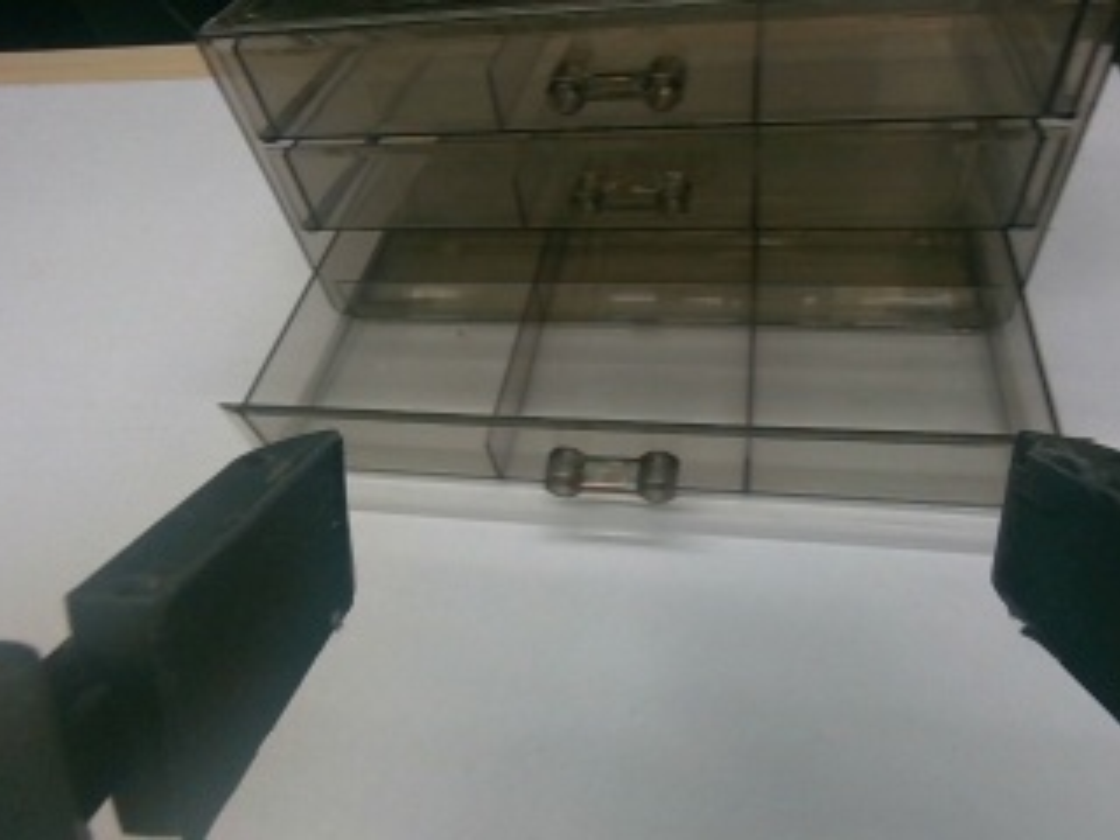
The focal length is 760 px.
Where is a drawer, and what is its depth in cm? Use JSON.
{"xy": [544, 64], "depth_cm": 20.0}
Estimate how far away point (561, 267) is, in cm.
27.7
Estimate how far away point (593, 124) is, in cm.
20.9
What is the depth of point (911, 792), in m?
0.16
